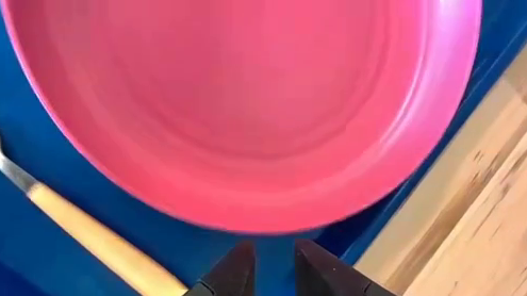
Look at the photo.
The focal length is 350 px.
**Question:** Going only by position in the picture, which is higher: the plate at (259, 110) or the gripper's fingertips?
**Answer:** The plate at (259, 110) is higher in the picture.

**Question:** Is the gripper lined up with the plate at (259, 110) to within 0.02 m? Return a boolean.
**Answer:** false

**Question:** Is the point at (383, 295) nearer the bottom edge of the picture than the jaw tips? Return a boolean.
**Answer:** True.

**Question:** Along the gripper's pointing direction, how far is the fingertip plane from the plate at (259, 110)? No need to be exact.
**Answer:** 4 in more.

